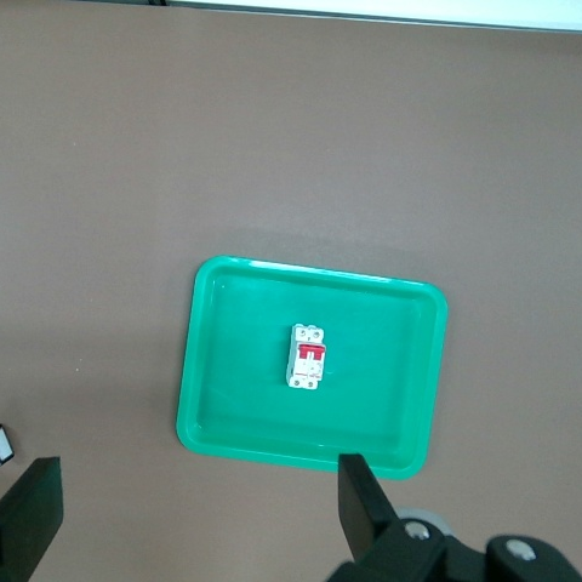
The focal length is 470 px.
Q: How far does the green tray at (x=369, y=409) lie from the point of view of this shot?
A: Looks like 64.0cm.
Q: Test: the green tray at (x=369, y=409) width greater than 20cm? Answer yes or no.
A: yes
